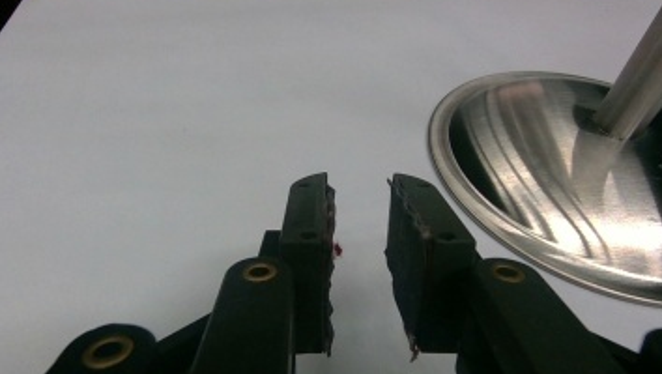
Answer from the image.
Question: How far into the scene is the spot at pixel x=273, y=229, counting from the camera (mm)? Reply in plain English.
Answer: The z-distance from the camera to the spot at pixel x=273, y=229 is 153 mm.

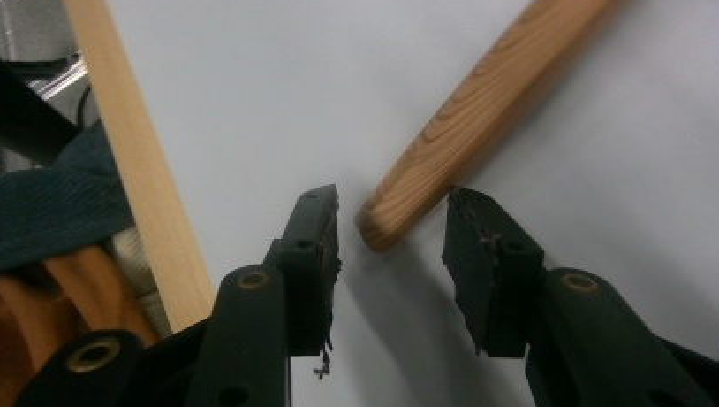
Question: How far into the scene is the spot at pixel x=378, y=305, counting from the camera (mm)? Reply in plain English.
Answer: The z-distance from the camera to the spot at pixel x=378, y=305 is 127 mm.

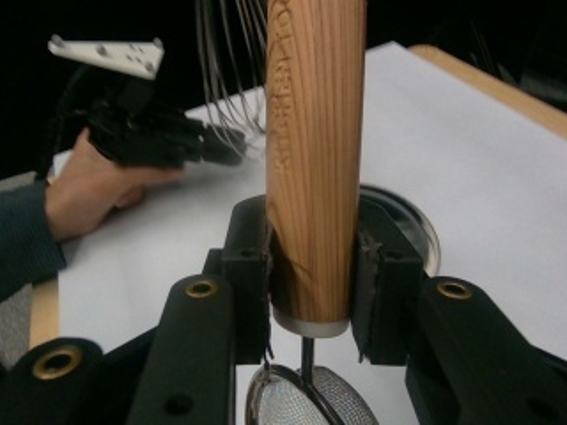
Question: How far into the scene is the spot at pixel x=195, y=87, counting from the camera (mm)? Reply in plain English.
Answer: The z-distance from the camera to the spot at pixel x=195, y=87 is 1262 mm.

